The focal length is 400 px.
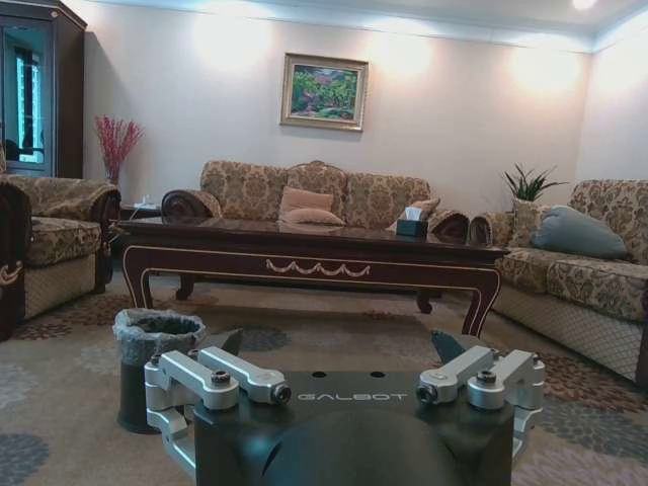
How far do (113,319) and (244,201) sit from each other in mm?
1720

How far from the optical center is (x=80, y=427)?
3.487 ft

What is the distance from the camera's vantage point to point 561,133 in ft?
12.874

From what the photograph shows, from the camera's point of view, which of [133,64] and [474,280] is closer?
[474,280]

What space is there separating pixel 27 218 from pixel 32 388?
759 millimetres

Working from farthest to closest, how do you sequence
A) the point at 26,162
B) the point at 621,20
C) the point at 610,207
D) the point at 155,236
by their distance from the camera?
the point at 621,20 > the point at 26,162 > the point at 610,207 > the point at 155,236

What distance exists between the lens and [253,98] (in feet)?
12.222

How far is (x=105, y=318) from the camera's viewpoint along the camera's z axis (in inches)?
77.36

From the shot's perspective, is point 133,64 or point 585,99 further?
point 585,99

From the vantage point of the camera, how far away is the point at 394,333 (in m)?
2.084

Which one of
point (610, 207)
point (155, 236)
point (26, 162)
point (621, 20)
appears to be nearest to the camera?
point (155, 236)

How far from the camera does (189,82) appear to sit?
3.675m

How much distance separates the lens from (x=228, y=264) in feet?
5.655

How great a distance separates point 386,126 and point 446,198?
91.9cm

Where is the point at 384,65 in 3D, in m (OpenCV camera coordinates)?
(0.626, -1.719, 3.766)

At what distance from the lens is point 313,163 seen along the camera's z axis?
3.699 meters

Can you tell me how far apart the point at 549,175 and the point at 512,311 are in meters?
2.228

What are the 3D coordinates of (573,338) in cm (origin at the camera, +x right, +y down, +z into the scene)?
(122.4, 44.9, 188.5)

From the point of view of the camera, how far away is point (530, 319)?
7.301 feet

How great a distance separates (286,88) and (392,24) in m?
1.179

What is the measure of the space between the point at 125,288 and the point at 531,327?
8.128ft

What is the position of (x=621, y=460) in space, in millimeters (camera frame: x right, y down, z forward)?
(849, 603, 1103)

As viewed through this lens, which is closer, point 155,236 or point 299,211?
point 155,236
